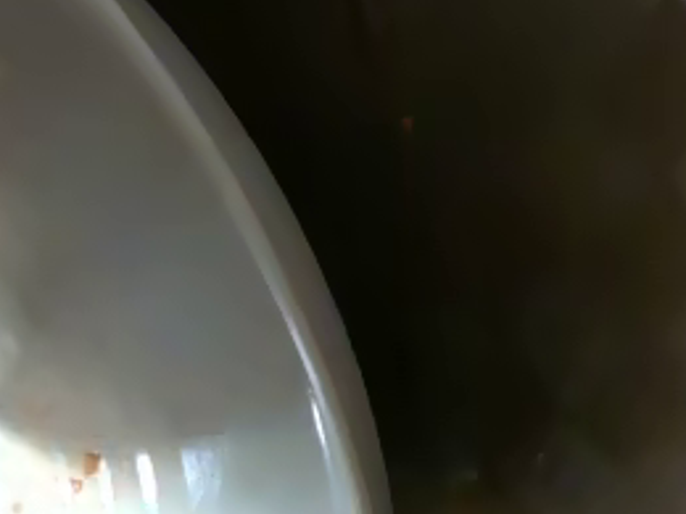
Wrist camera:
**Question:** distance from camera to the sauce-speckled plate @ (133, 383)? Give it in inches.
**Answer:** ~4.5 in

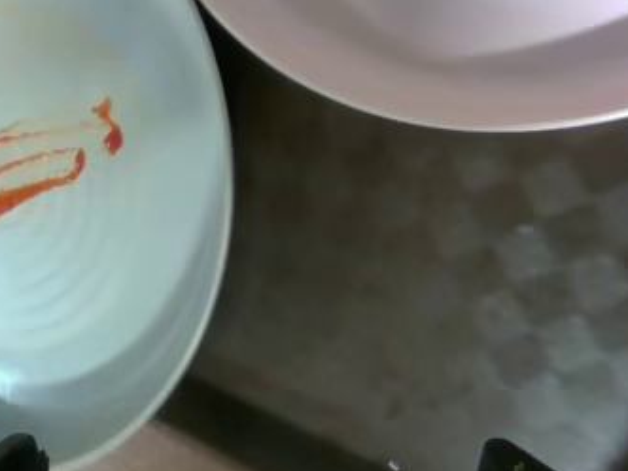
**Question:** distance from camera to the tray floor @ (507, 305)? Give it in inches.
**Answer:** ~6.3 in

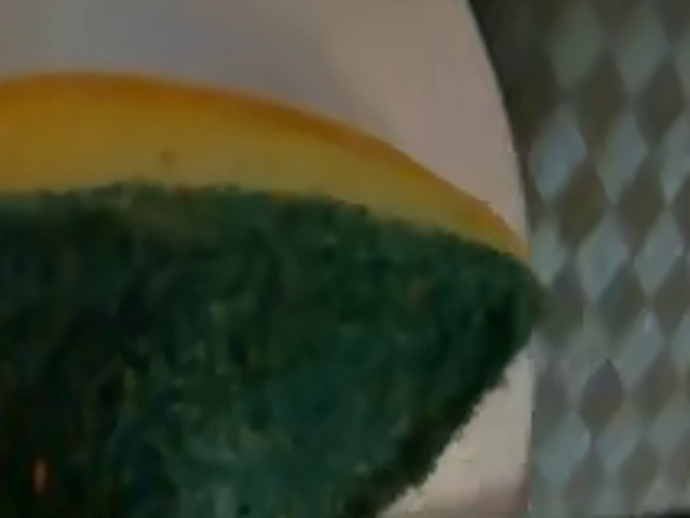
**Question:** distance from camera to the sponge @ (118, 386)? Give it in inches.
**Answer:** ~2.8 in

